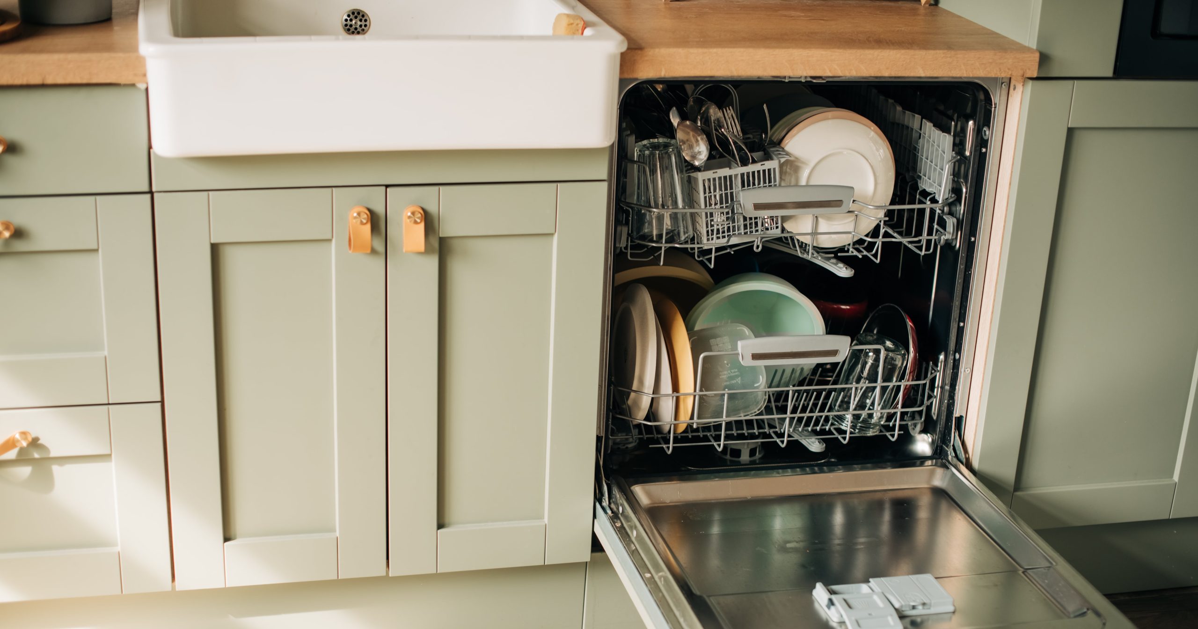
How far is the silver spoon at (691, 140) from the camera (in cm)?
162.1
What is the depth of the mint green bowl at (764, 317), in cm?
182.8
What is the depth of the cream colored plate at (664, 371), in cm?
168.9
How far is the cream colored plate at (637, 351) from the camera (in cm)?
169.0
